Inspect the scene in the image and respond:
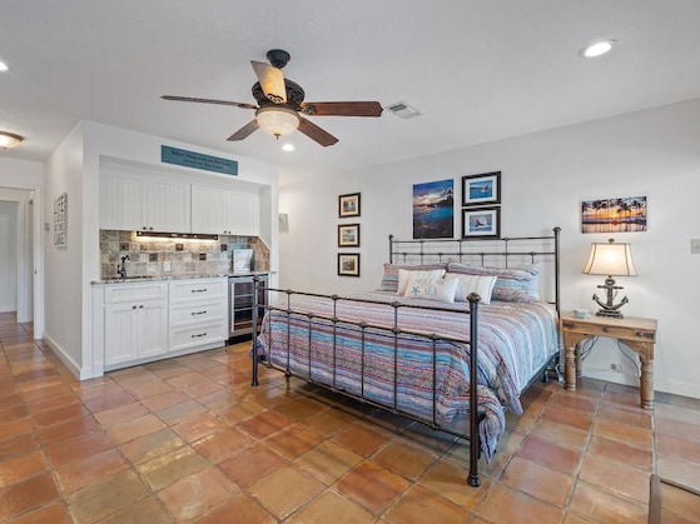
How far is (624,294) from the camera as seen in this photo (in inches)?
136

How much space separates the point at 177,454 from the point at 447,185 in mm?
3938

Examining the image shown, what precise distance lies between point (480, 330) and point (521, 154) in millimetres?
2578

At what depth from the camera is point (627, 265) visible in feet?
10.3

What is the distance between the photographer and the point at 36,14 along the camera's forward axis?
6.17 feet

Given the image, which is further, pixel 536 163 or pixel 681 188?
pixel 536 163

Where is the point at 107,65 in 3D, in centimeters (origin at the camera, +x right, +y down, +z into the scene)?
(-169, -137, 241)

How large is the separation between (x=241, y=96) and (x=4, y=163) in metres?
4.22

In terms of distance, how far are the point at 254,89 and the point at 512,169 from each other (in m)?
3.01

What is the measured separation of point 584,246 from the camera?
3620 mm

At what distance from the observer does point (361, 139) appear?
160 inches

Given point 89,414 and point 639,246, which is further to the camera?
point 639,246

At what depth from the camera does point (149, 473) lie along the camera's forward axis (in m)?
2.00

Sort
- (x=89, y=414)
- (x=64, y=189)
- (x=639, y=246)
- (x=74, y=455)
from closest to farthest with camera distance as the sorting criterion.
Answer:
(x=74, y=455) < (x=89, y=414) < (x=639, y=246) < (x=64, y=189)

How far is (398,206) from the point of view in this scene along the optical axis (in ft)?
16.4

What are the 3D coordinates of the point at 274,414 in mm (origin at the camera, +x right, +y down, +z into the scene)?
(-582, 1178, 2724)

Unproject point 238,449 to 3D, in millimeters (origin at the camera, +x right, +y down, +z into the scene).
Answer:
(-714, 1200, 2251)

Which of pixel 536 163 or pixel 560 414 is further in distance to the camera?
pixel 536 163

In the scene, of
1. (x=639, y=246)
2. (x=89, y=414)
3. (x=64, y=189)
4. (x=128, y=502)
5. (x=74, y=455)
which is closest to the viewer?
(x=128, y=502)

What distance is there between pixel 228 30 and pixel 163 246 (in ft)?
10.9

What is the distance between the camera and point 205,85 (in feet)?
8.77

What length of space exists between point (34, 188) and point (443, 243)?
5769 mm

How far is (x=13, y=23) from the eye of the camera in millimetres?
1951
